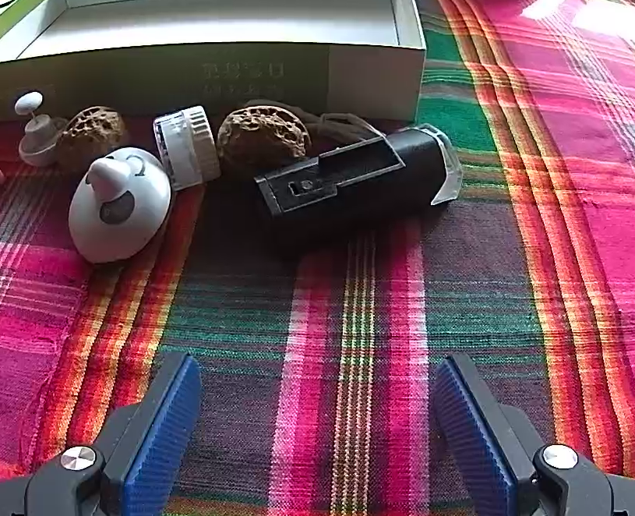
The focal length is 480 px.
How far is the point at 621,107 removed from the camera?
211 mm

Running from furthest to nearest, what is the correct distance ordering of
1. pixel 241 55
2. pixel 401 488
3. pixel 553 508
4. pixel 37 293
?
pixel 241 55 > pixel 37 293 > pixel 401 488 > pixel 553 508

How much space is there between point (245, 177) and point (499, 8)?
24.3cm

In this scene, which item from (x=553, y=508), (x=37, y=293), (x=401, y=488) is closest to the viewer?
(x=553, y=508)

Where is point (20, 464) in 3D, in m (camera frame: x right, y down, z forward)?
(-0.082, 0.058, 0.106)

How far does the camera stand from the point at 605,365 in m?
0.12

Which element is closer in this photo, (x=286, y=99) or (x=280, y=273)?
(x=280, y=273)

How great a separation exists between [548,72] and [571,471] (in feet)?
0.75

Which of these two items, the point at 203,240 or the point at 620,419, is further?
the point at 203,240

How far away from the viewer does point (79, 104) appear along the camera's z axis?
0.638 feet

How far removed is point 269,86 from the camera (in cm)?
18.4

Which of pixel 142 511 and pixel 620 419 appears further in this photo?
pixel 620 419

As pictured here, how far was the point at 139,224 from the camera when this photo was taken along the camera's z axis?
0.14 metres

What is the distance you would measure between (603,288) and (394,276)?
0.07 meters

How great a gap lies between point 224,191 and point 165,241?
2.9 centimetres

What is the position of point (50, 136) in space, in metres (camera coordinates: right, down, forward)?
(-0.109, -0.049, 0.169)

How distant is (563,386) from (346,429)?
6.4cm

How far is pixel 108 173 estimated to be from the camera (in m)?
0.14

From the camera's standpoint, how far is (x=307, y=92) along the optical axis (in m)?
0.19

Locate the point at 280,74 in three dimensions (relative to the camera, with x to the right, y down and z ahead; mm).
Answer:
(-15, -72, 180)

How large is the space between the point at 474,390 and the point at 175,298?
0.09 m

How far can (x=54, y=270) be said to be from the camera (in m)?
0.15

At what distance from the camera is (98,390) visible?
12.1 centimetres
